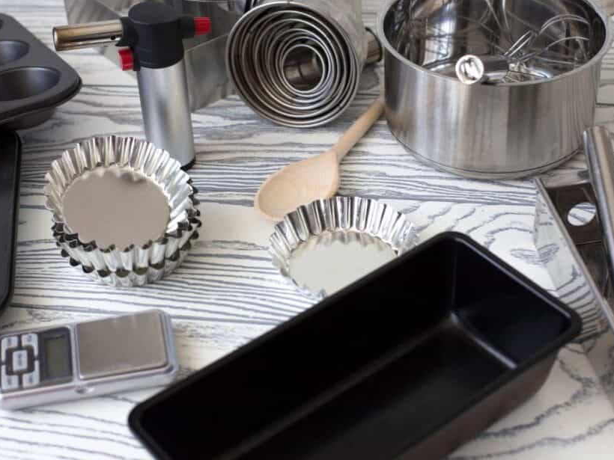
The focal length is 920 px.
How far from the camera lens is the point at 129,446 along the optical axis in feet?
2.06

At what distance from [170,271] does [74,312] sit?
8 cm

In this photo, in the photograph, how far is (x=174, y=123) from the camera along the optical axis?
822 millimetres

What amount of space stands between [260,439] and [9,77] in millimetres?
461

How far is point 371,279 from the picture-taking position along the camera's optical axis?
659mm

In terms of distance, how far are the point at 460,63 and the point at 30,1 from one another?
2.06 feet

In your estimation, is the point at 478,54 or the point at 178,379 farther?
the point at 478,54

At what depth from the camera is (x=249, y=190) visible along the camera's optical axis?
852 mm

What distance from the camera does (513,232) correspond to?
0.79 meters

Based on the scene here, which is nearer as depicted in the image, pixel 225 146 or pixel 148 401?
pixel 148 401

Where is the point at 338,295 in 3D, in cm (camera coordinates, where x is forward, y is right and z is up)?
(65, 2, -5)

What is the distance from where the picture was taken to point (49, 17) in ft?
3.66

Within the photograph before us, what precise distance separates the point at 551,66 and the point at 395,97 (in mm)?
179

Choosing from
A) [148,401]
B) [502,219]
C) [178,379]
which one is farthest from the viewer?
[502,219]

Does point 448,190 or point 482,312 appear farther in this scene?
point 448,190

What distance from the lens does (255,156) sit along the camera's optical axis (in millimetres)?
890

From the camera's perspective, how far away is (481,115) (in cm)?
76

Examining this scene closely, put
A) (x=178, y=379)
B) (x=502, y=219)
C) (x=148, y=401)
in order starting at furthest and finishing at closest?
(x=502, y=219) → (x=178, y=379) → (x=148, y=401)

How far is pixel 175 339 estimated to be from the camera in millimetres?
708

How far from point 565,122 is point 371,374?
0.28 m

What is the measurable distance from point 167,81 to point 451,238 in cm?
28

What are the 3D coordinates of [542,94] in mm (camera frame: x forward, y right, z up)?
(747, 190, 110)

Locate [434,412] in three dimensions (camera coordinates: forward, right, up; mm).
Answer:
(654, 90, -129)
